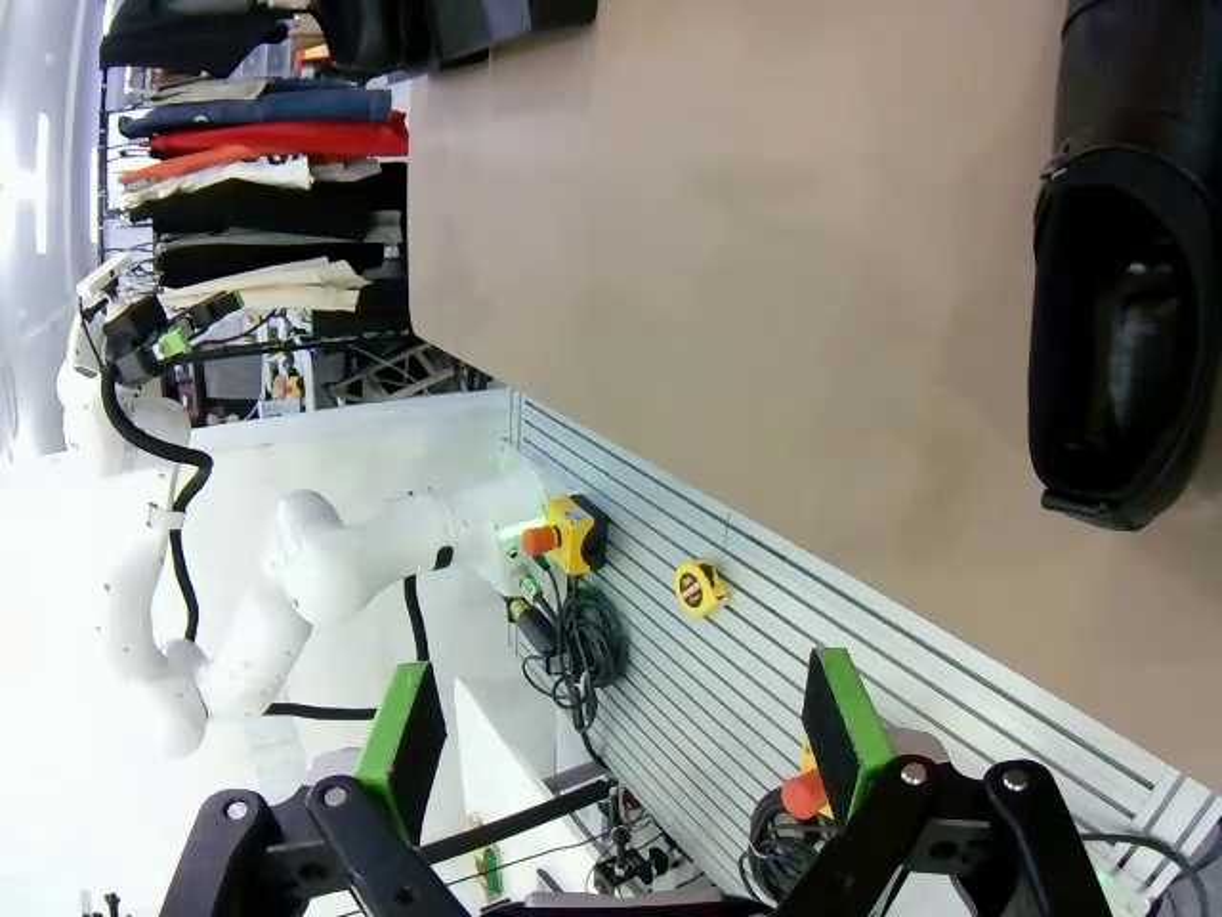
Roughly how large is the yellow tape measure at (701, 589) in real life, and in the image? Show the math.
Actual size ≈ 5.6 cm
Opposite edges: (687, 564), (712, 609)
Apparent size = √((712 - 687)² + (609 - 564)²) = 51 px
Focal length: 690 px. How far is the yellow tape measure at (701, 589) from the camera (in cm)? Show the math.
Distance from the camera = focal length · actual size / apparent size = 690 · 5.6 / 51 = 75.8 cm
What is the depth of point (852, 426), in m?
0.384
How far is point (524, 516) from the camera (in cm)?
98.1
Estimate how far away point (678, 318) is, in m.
0.500
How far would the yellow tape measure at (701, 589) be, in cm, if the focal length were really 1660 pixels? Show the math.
Distance from the camera = focal length · actual size / apparent size = 1660 · 5.6 / 51 = 182.3 cm
